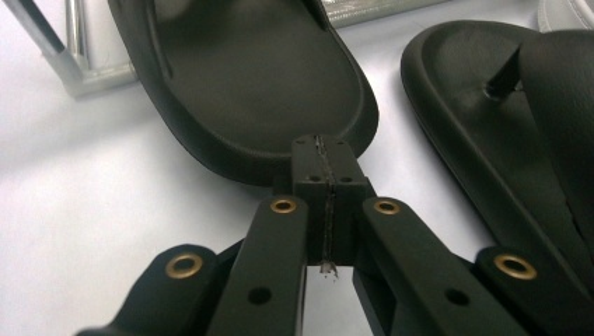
- What's the depth to the point at x=362, y=193?
a) 13.3 centimetres b) 4.9 centimetres c) 3.0 centimetres d) 8.1 centimetres
- d
- Depth to the point at x=579, y=48, please.
a) 3.9 centimetres b) 2.4 centimetres c) 10.7 centimetres d) 6.5 centimetres
- c
- Estimate the camera's range to the point at x=313, y=116.
a) 21.7 centimetres b) 12.6 centimetres
- b
- depth from camera for the point at x=402, y=237
a) 2.6 centimetres b) 6.5 centimetres c) 10.3 centimetres d) 4.1 centimetres
- b
